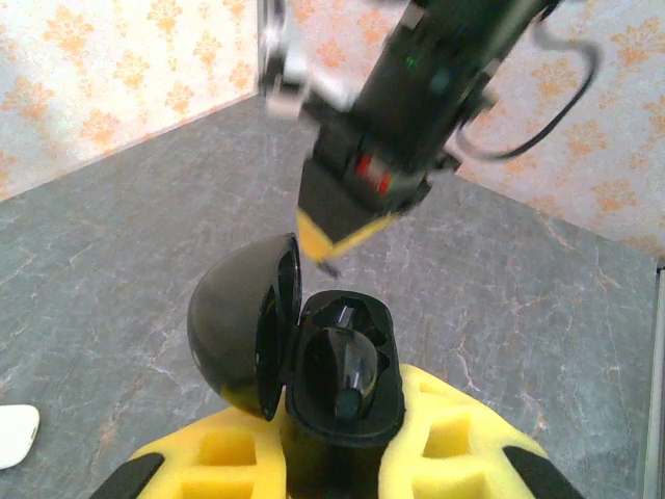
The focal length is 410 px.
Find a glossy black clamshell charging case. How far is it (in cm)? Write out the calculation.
Location: (330, 352)
Endpoints: (205, 274), (400, 426)
Apparent size = √((400 − 205)² + (426 − 274)²) = 247 px
Actual size ≈ 4.1 cm
Distance = focal length × actual size ÷ apparent size = 410 × 4.1 ÷ 247 = 6.8 cm
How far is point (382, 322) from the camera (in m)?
0.09
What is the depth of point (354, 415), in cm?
6.2
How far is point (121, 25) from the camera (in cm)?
53.5
